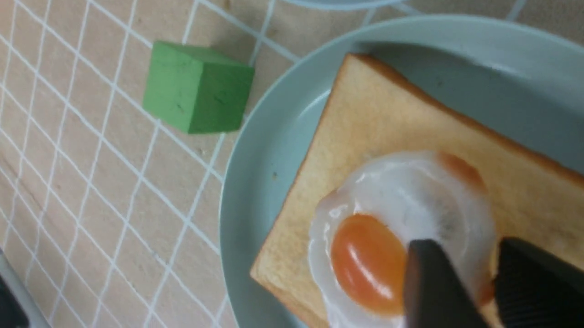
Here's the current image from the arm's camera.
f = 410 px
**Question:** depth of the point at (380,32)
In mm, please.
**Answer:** approximately 150 mm

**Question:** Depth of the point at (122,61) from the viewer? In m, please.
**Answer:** approximately 0.26 m

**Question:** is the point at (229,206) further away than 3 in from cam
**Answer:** yes

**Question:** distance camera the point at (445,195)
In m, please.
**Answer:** approximately 0.12 m

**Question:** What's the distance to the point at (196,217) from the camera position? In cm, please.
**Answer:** approximately 24 cm

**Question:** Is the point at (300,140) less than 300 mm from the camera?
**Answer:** yes

